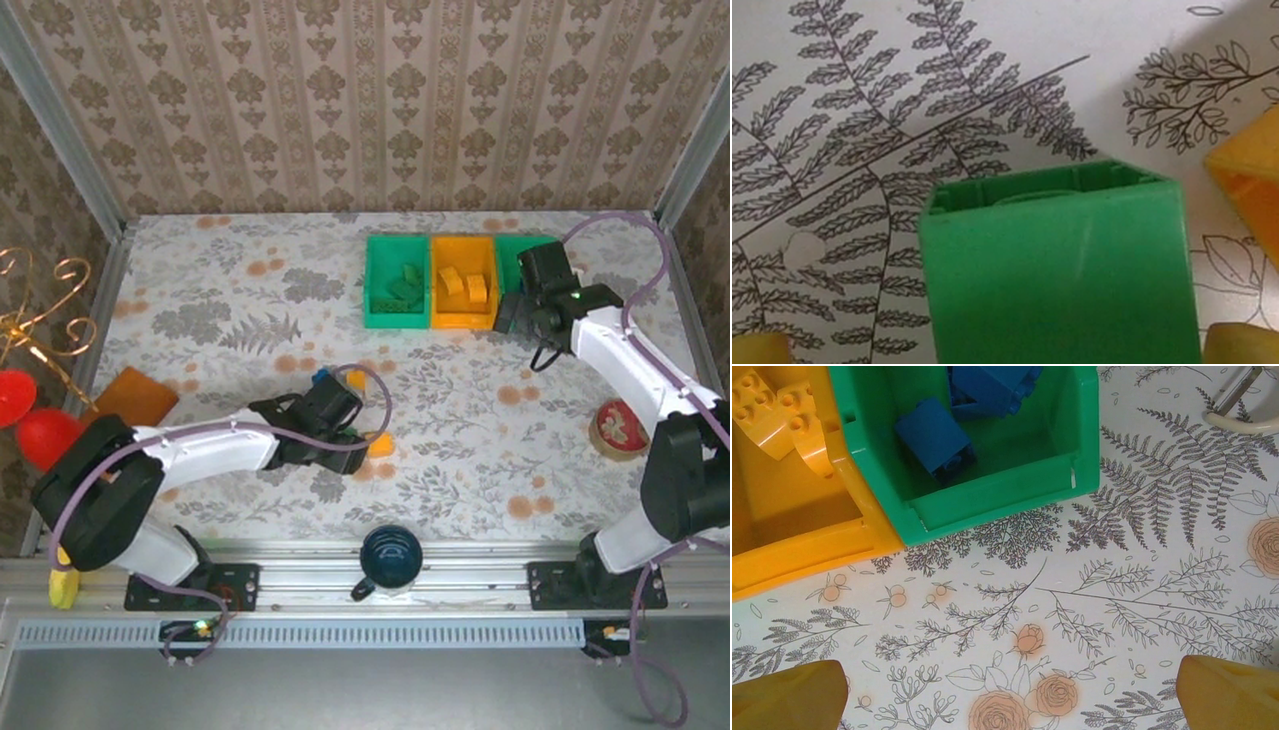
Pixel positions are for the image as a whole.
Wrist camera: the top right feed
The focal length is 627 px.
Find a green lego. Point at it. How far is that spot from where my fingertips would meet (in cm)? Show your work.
Where the fingertips would meet: pixel (998, 359), depth: about 9.4 cm
Green lego: pixel (1064, 338), depth: about 7.4 cm
Ahead = object depth - fingertip depth = 7.4 - 9.4 = -2.0 cm
Right of the fingertips: about 0.8 cm
Down from the fingertips: about -1.0 cm
Straight-line distance = sqrt(ahead^2 + right^2 + down^2) = sqrt((-2.0)^2 + 0.8^2 + (-1.0)^2) = 2.4 cm
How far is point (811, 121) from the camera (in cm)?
10.3
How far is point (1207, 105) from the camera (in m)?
0.10
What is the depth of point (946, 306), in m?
0.07
